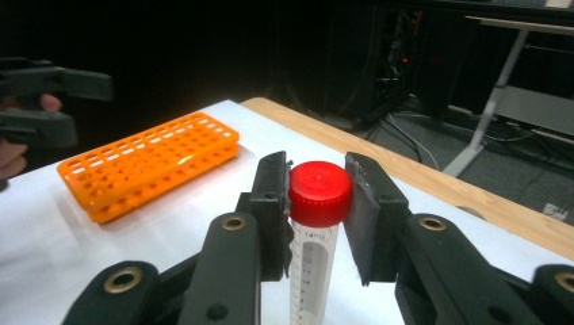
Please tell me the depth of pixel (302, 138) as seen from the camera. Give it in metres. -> 0.565 metres.
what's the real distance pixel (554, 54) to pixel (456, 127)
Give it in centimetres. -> About 59.1 centimetres, straight-line.
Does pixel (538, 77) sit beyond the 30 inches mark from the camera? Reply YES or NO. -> YES
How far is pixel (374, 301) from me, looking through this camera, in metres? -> It's about 0.304 metres away.
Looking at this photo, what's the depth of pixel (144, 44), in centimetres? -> Its depth is about 105.1 centimetres.
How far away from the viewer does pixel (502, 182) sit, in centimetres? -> Estimated at 142.8 centimetres.
